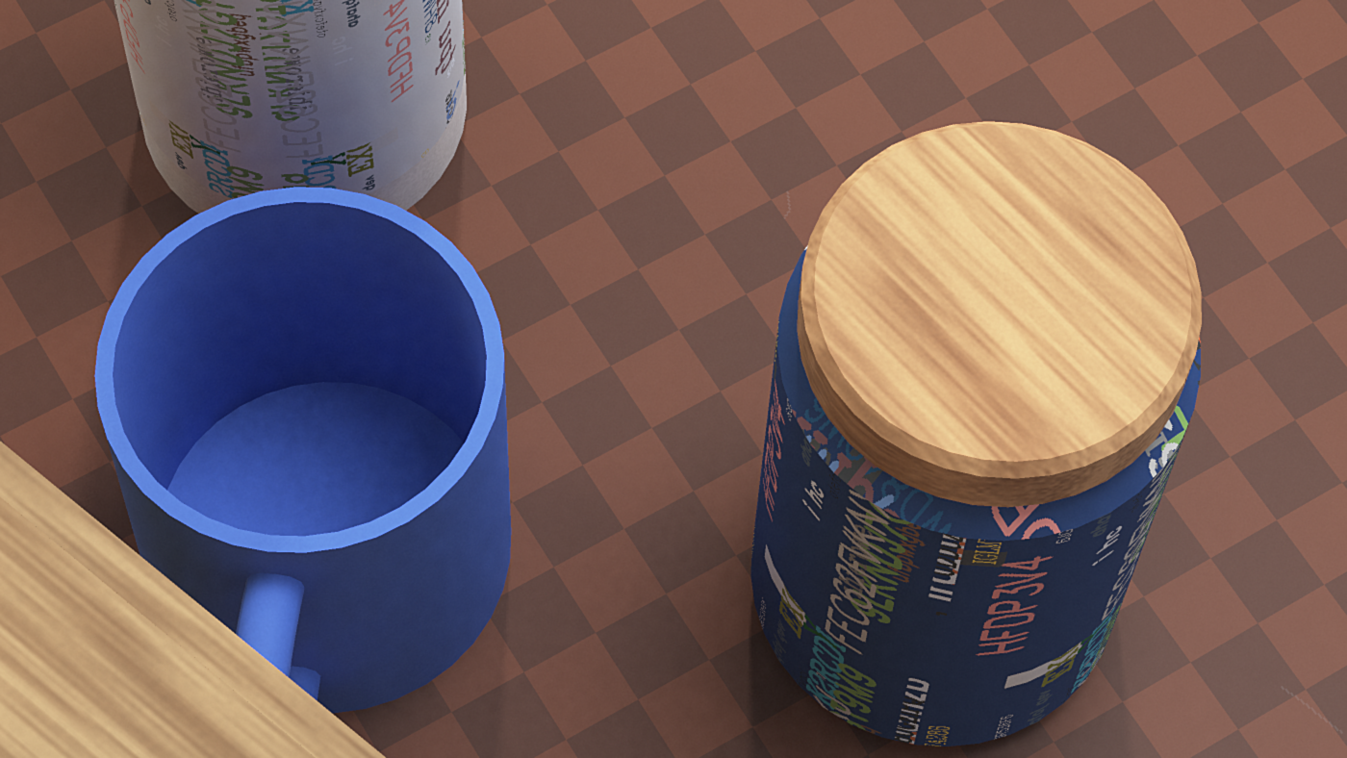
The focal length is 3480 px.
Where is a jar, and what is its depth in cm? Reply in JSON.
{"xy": [970, 429], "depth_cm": 54.5}
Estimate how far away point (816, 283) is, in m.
0.555
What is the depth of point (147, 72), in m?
0.657
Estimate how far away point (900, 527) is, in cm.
56.3
